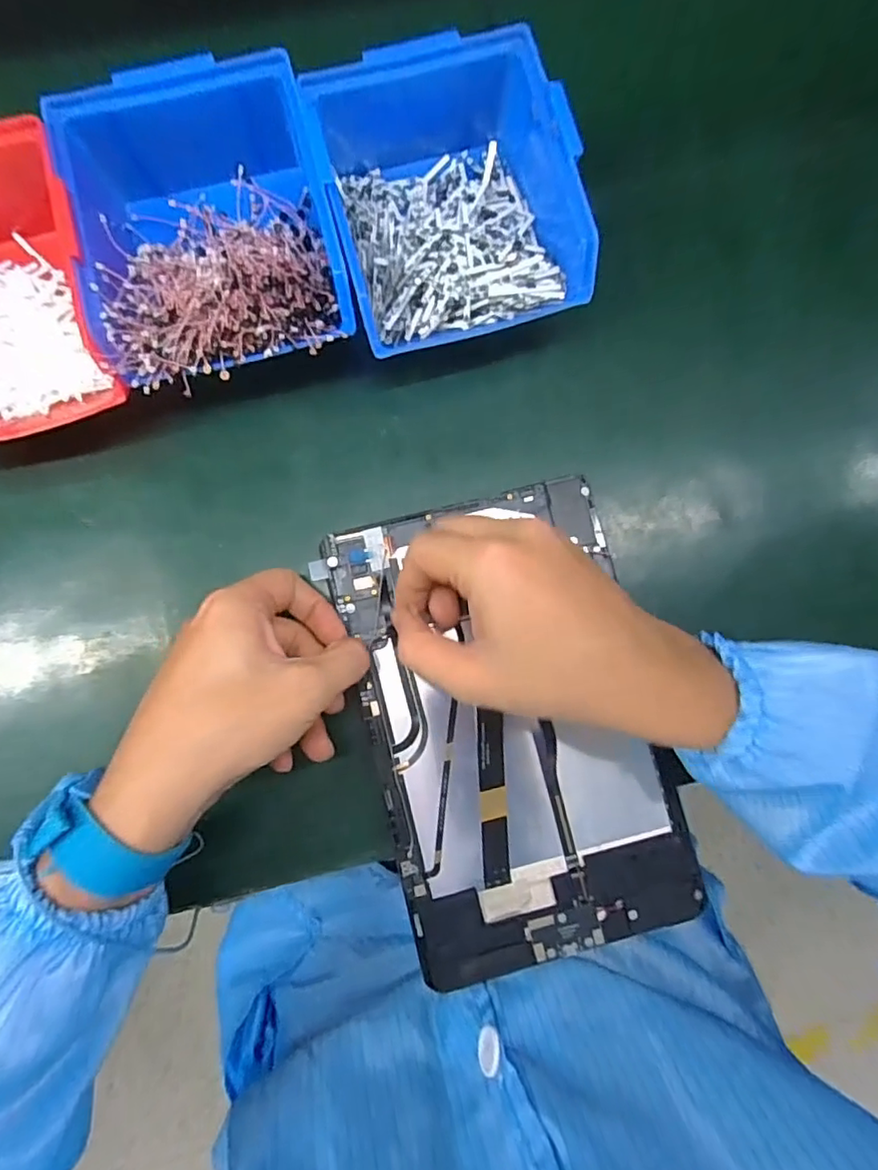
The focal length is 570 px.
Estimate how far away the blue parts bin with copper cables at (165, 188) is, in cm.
29.9
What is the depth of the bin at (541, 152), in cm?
30.7
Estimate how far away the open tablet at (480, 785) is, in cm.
30.4
